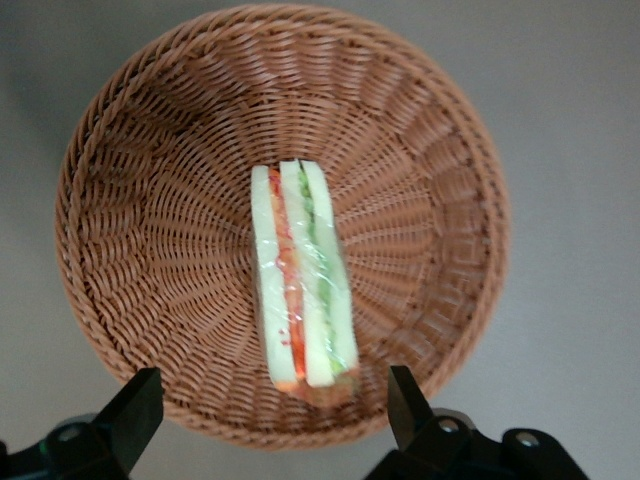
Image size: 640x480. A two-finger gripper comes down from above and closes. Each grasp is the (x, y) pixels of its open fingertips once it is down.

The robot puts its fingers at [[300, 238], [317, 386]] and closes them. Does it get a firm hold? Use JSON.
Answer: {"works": false, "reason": "slips"}

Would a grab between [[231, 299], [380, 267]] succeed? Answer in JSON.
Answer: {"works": true}

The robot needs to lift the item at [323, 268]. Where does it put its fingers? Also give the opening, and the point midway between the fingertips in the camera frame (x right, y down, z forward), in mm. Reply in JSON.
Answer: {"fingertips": [[231, 315], [386, 301]], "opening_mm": 88, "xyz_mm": [-8, 36, 218]}

